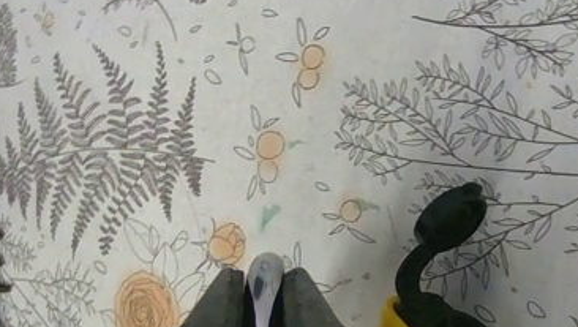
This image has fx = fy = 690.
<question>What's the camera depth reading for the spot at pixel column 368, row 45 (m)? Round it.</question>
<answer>0.24</answer>
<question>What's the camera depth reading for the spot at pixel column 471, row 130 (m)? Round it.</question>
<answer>0.22</answer>
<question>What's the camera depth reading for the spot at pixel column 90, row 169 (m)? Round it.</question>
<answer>0.32</answer>
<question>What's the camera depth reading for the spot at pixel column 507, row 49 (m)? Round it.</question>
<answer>0.21</answer>
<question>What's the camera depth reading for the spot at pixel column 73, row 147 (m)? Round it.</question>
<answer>0.33</answer>
